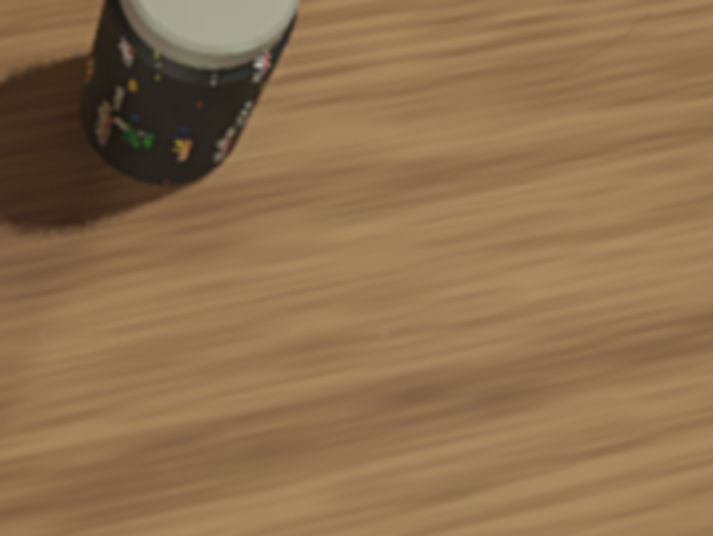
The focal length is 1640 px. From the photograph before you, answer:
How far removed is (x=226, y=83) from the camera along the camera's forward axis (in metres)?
0.558

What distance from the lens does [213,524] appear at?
61.0cm

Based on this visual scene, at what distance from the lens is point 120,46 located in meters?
0.558

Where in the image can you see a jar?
(189,38)

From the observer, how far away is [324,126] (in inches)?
26.56
